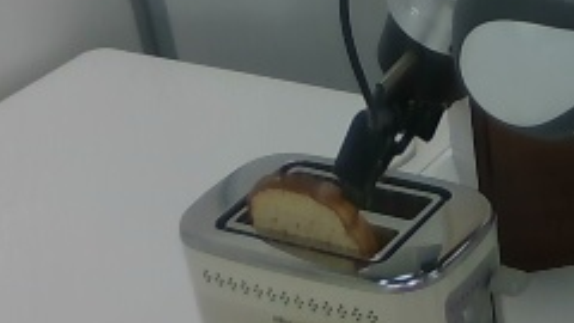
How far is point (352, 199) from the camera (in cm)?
105.1
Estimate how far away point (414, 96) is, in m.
0.98
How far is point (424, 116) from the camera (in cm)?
101.6
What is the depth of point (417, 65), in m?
0.96
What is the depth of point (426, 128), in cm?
111.7
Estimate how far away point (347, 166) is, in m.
1.01
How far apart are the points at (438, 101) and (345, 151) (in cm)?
7.3
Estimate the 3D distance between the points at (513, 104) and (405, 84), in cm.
19.1
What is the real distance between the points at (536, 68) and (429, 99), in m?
0.21
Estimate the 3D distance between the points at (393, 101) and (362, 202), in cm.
9.7
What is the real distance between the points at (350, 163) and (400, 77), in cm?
7.8
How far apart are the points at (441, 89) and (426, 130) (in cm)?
14.3
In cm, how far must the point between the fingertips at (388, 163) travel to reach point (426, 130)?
4.4
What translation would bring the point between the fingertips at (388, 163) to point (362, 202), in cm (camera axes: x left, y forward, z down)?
1.6, -3.9, 3.0
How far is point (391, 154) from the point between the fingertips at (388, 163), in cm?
7.6
